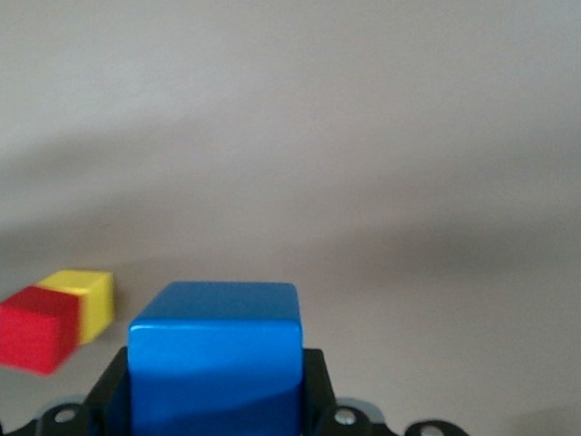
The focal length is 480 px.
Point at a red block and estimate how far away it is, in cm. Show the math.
Position in the image: (35, 323)
Edges: (26, 370), (43, 288)
Size in pixels = sqrt((43 - 26)^2 + (370 - 288)^2) = 84 px
Real size ≈ 6.6 cm
Distance from the camera = focal length * real size / size in pixels = 480 * 6.6 / 84 = 37.7 cm
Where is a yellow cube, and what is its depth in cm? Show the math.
Position in the image: (93, 286)
Edges: (67, 269), (107, 325)
Size in pixels = sqrt((107 - 67)^2 + (325 - 269)^2) = 69 px
Real size ≈ 6.3 cm
Distance from the camera = focal length * real size / size in pixels = 480 * 6.3 / 69 = 43.8 cm
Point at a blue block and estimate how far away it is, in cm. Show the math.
Position in the image: (215, 347)
Edges: (131, 383), (299, 387)
Size in pixels = sqrt((299 - 131)^2 + (387 - 383)^2) = 168 px
Real size ≈ 4.8 cm
Distance from the camera = focal length * real size / size in pixels = 480 * 4.8 / 168 = 13.7 cm
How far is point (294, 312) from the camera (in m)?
0.14
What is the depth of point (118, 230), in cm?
43.8
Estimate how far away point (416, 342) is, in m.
0.42
